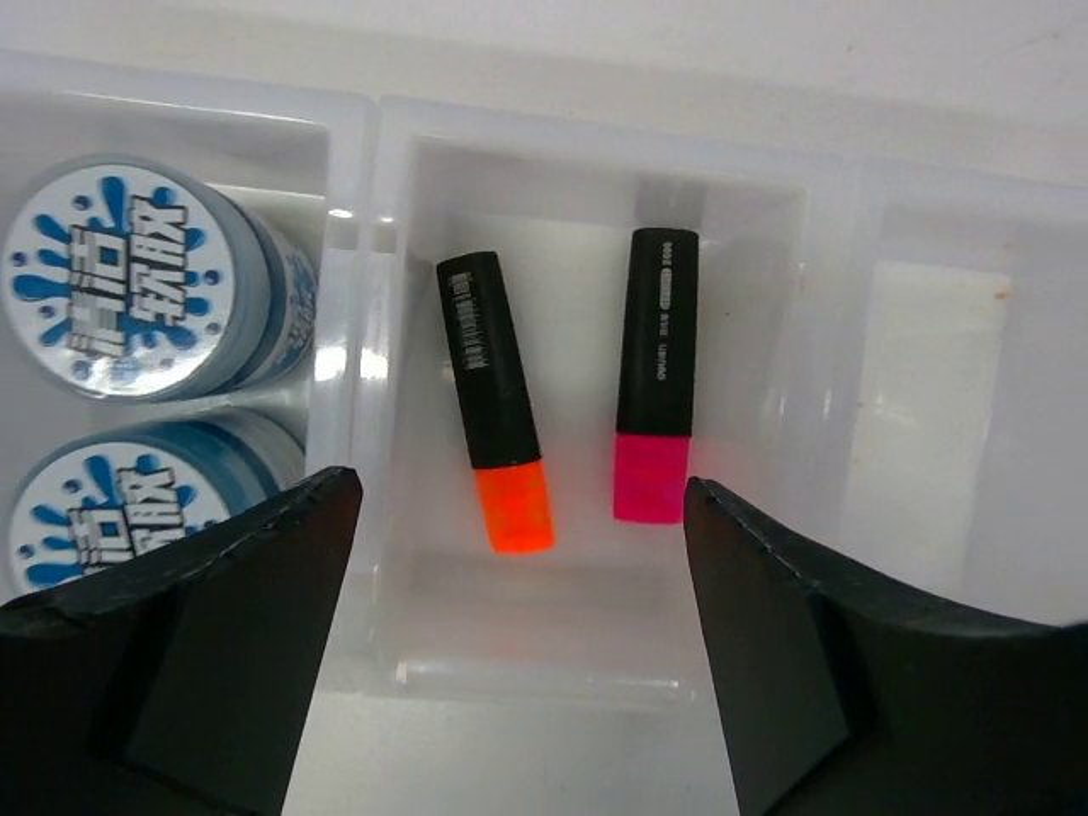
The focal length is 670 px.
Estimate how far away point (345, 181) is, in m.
0.164
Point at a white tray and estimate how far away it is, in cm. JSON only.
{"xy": [595, 152], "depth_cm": 16.8}
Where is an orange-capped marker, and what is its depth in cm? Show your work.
Position in the image: (492, 383)
Opposite edges: (465, 256), (524, 553)
Span in the image = √((524 - 465)² + (553 - 256)²) = 303 px
Actual span ≈ 10.3 cm
Distance from the camera = focal length · actual span / span in the image = 670 · 10.3 / 303 = 22.8 cm
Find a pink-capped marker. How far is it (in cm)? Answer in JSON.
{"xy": [657, 349], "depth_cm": 23.3}
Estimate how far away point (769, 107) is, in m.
0.243
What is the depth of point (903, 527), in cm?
26.1
